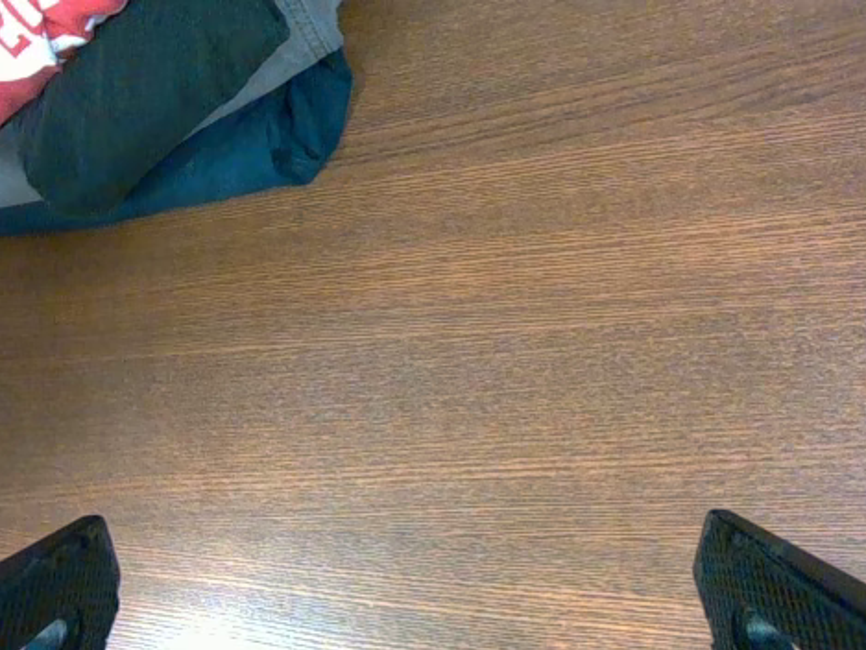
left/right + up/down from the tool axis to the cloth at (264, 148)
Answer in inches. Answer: 3.3 inches to the left and 0.7 inches up to line up with the cloth at (264, 148).
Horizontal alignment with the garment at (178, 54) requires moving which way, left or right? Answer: For the garment at (178, 54), it's left.
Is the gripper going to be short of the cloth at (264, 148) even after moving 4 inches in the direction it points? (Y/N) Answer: Y
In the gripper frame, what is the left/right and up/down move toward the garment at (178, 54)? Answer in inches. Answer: In the gripper's own frame, pointing the fingers straight at the garment at (178, 54) calls for a shift of 4.3 inches to the left and 2.6 inches up.
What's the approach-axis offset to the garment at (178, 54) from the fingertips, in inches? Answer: 9.4 inches from the fingertips.
